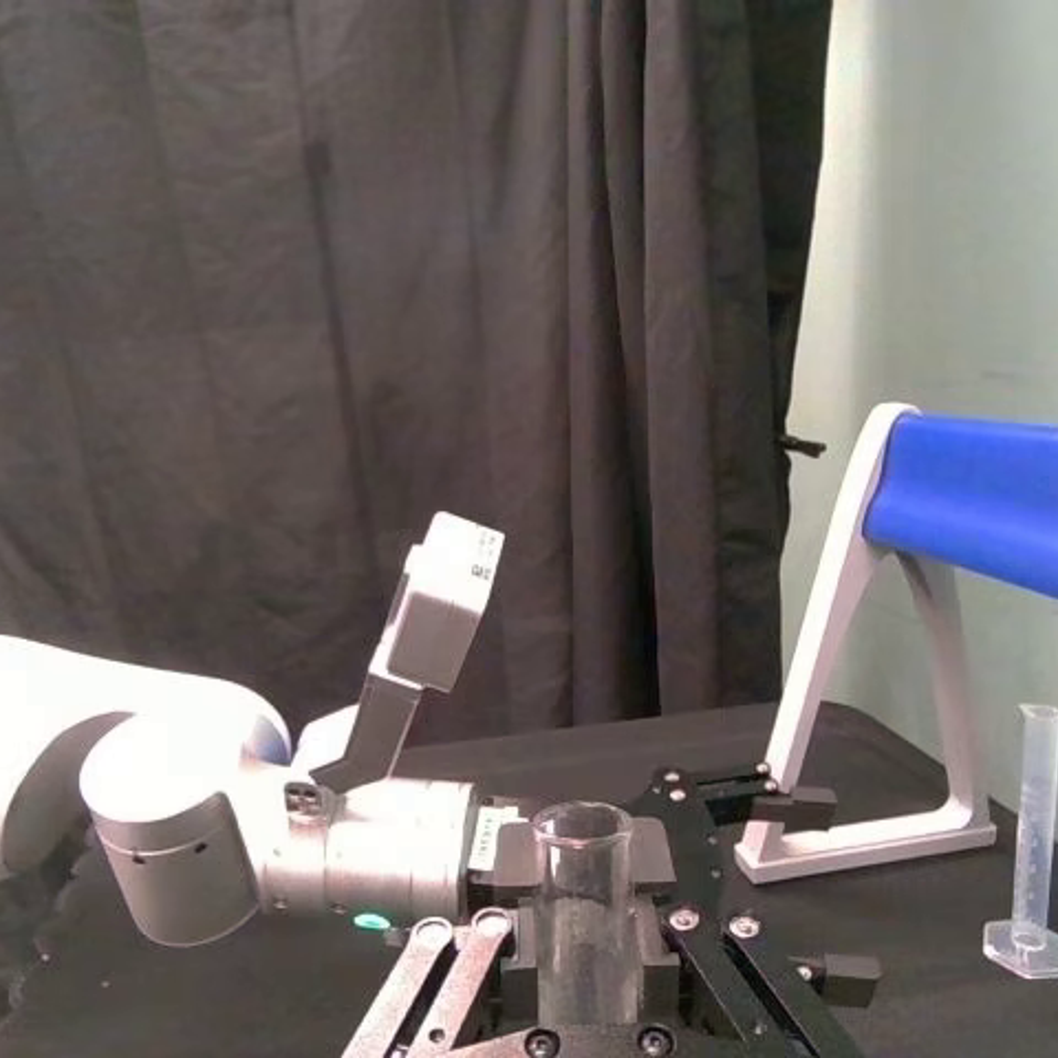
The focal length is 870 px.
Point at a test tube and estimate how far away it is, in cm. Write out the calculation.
Position in the image: (1017, 942)
Endpoints: (1028, 706), (1028, 977)
Size in pixels = 977 − 706 = 271 px
True size ≈ 13.7 cm
Distance = focal length × true size / size in pixels = 870 × 13.7 / 271 = 44.0 cm
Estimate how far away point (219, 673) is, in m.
1.218
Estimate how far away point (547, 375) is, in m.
1.058
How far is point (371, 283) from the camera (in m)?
1.113
